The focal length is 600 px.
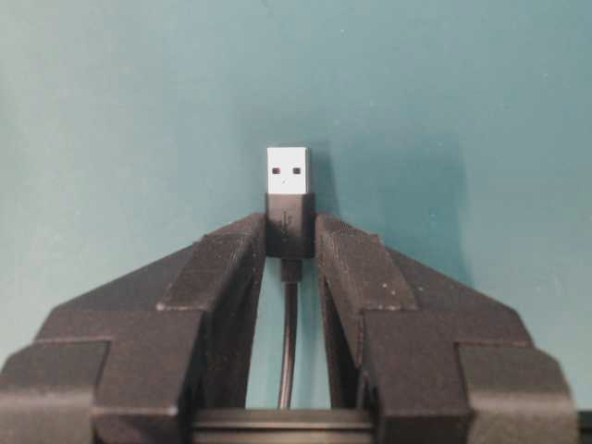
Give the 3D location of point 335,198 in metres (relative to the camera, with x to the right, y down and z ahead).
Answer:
(0.011, -0.008, 0.148)

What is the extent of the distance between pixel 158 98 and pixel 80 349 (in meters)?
0.090

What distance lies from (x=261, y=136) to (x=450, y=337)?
0.085 metres

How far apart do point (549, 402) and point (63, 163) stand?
0.129 metres

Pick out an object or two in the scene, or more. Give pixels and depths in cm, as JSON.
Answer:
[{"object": "USB", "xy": [289, 198], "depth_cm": 15.7}]

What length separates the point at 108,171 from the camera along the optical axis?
0.501ft

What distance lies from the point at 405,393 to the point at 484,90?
9.4cm

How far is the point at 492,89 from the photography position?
0.137 meters

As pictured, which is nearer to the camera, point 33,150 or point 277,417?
point 277,417

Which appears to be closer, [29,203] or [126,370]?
[126,370]

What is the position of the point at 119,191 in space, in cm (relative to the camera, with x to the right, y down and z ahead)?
(-4.4, -1.0, 15.4)

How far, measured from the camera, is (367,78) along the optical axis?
0.140m

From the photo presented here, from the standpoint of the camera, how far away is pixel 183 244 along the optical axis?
6.12 inches

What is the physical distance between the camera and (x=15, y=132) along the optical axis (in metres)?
0.153

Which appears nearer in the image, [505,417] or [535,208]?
[505,417]

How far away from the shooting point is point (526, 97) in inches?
5.39

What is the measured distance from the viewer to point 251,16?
13.9 centimetres

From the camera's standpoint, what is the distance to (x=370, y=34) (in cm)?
13.7
